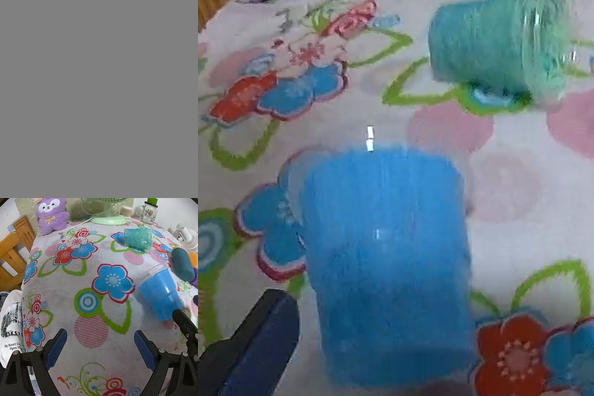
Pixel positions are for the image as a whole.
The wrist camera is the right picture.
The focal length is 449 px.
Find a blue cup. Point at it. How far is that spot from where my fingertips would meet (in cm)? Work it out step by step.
Where the fingertips would meet: at (462, 297), depth ≈ 12.9 cm
Blue cup: at (385, 270), depth ≈ 13.2 cm
Forward = object depth - fingertip depth = 13.2 - 12.9 = 0.3 cm
Right of the fingertips ≈ -2.3 cm
Down from the fingertips ≈ -0.7 cm
Straight-line distance = sqrt(forward^2 + right^2 + down^2) = sqrt(0.3^2 + (-2.3)^2 + (-0.7)^2) = 2.4 cm
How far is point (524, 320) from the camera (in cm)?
17.6
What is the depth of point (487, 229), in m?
0.21
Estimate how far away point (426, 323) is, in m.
0.13
